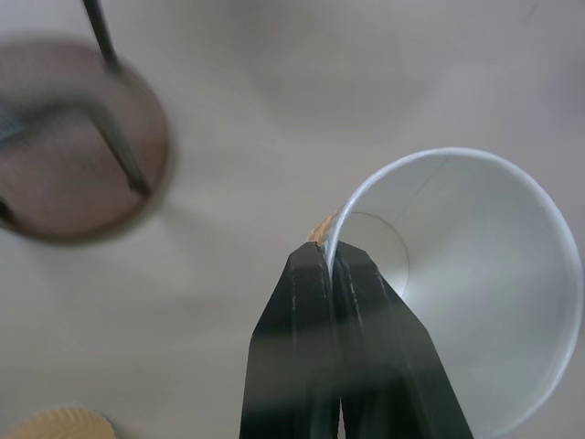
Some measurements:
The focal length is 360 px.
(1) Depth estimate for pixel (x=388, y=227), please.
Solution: It's 0.154 m away.
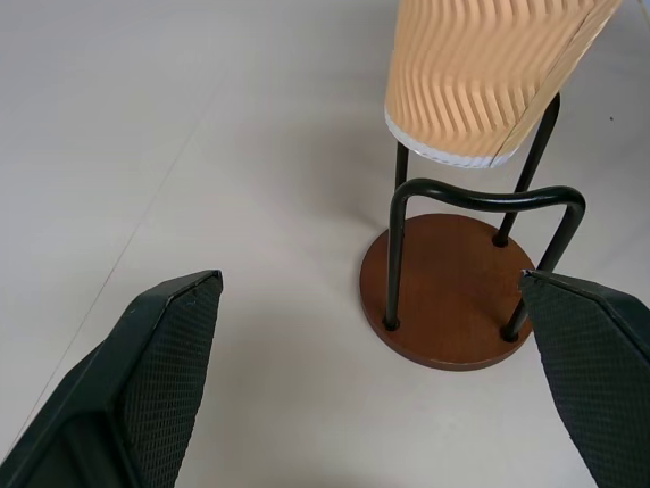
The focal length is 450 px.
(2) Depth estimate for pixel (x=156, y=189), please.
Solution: It's 0.354 m away.
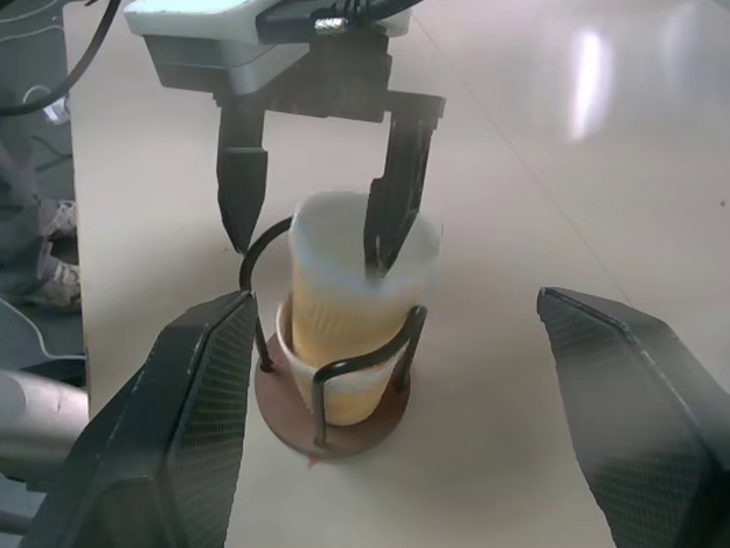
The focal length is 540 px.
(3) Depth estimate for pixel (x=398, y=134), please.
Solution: It's 0.192 m away.
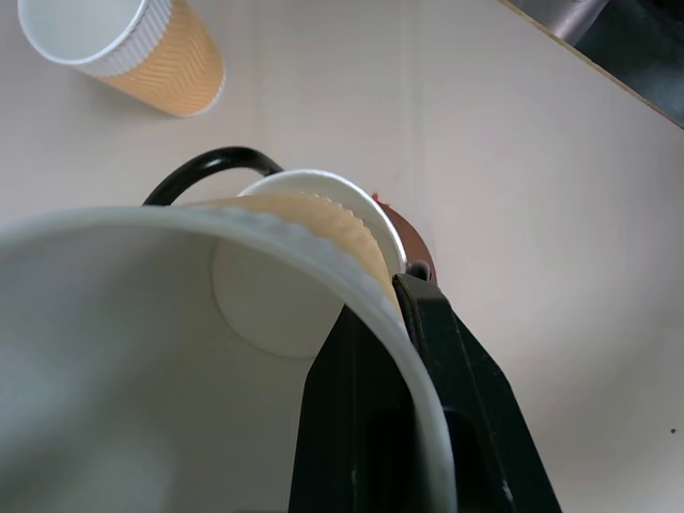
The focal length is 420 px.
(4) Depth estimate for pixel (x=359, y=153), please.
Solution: It's 0.249 m away.
